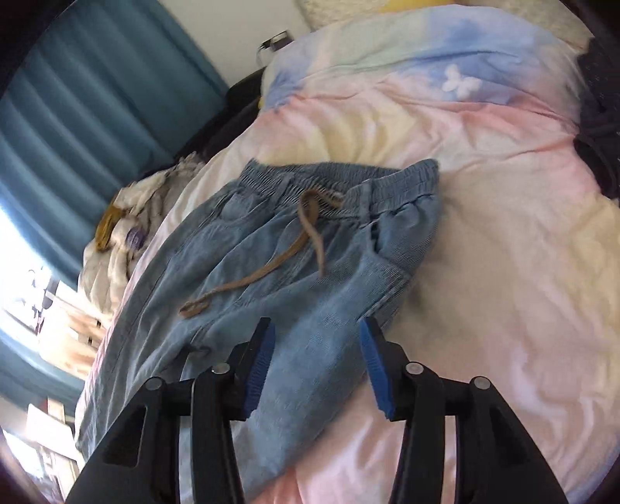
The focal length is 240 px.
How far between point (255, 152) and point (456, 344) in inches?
20.20

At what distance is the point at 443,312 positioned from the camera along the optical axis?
183mm

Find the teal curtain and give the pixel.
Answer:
(78, 116)

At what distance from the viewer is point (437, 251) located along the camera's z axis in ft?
0.700

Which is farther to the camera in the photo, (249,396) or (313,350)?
(313,350)

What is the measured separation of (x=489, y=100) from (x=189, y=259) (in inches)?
22.19

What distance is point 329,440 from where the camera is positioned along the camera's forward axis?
15.8 cm

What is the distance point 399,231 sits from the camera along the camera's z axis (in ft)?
0.670

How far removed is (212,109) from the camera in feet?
4.409

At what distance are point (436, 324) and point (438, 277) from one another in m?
0.045

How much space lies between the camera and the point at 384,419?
14.3 cm

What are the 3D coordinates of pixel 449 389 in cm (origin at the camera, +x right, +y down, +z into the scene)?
(4.9, 4.7, 6.7)

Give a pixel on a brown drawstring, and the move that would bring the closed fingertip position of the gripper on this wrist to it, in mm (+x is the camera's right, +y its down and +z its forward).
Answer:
(271, 264), offset (-53, -32, 142)

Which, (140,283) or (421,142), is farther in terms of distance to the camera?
(140,283)

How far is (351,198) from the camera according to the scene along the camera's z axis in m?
0.274

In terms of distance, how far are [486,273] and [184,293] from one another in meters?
0.413

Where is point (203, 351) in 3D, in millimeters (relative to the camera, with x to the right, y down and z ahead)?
(-132, 107, 242)

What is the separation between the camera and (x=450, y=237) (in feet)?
0.694

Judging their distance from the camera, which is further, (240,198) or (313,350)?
(240,198)
